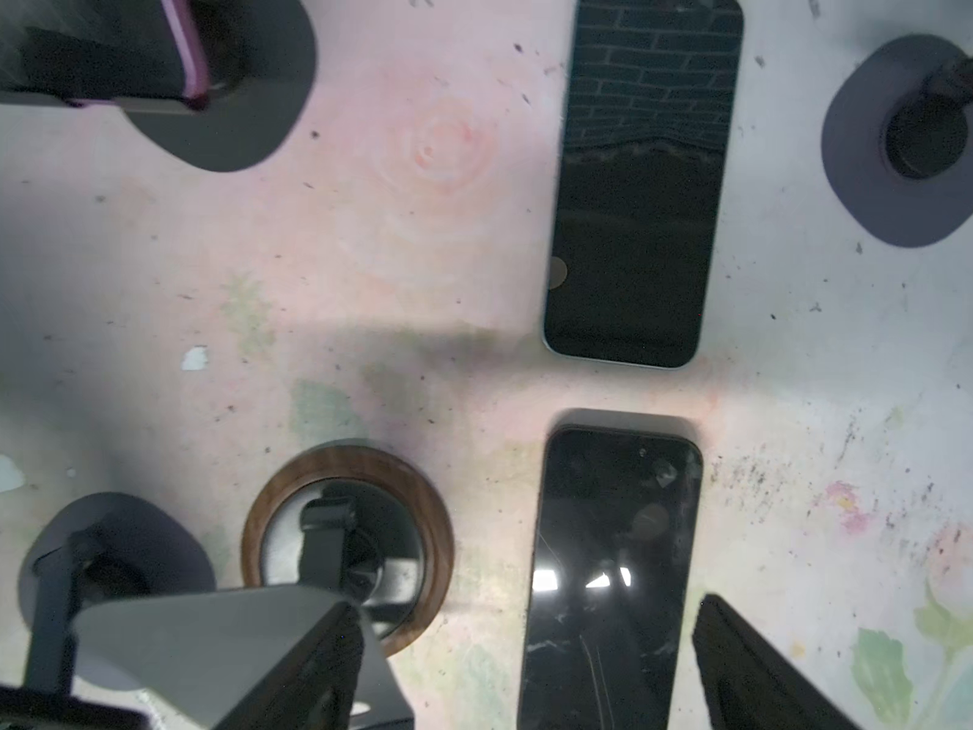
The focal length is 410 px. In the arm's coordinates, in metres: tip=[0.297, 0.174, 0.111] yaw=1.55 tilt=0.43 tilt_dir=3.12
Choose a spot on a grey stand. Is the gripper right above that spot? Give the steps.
Grey stand: pixel (852, 172)
Where the gripper would land: (517, 490)
Error right in the picture ≈ 0.153 m
Error up in the picture ≈ 0.136 m
Picture right, in the arm's axes = (cos(yaw), sin(yaw)) = (cos(1.55), sin(1.55)) = (0.021, 1.000)
Picture up, in the arm's axes = (-sin(yaw), cos(yaw)) = (-1.000, 0.021)
Move = error right * picture right + error up * picture up = 0.153 * (0.021, 1.000) + 0.136 * (-1.000, 0.021) = (-0.133, 0.156) m
Goal = tip + move = (0.297, 0.174) + (-0.133, 0.156) = (0.164, 0.330) m
Length of the move = sqrt((-0.133)^2 + 0.156^2) = 0.205 m
Lined up (within 0.02 m)? 0.205 >= 0.02, so no
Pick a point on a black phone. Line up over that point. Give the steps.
Black phone: pixel (615, 572)
Where the gripper would land: (517, 490)
Error right in the picture ≈ 0.045 m
Error up in the picture ≈ -0.033 m
Picture right, in the arm's axes = (cos(yaw), sin(yaw)) = (cos(1.55), sin(1.55)) = (0.021, 1.000)
Picture up, in the arm's axes = (-sin(yaw), cos(yaw)) = (-1.000, 0.021)
Move = error right * picture right + error up * picture up = 0.045 * (0.021, 1.000) + (-0.033) * (-1.000, 0.021) = (0.034, 0.044) m
Goal = tip + move = (0.297, 0.174) + (0.034, 0.044) = (0.331, 0.218) m
Length of the move = sqrt(0.034^2 + 0.044^2) = 0.056 m
Lined up before the move (within 0.02 m)? 0.056 >= 0.02, so no
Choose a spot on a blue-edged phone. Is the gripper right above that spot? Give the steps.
Blue-edged phone: pixel (642, 184)
Where the gripper would land: (517, 490)
Error right in the picture ≈ 0.054 m
Error up in the picture ≈ 0.126 m
Picture right, in the arm's axes = (cos(yaw), sin(yaw)) = (cos(1.55), sin(1.55)) = (0.021, 1.000)
Picture up, in the arm's axes = (-sin(yaw), cos(yaw)) = (-1.000, 0.021)
Move = error right * picture right + error up * picture up = 0.054 * (0.021, 1.000) + 0.126 * (-1.000, 0.021) = (-0.125, 0.057) m
Goal = tip + move = (0.297, 0.174) + (-0.125, 0.057) = (0.172, 0.231) m
Length of the move = sqrt((-0.125)^2 + 0.057^2) = 0.137 m
Lined up (within 0.02 m)? 0.137 >= 0.02, so no
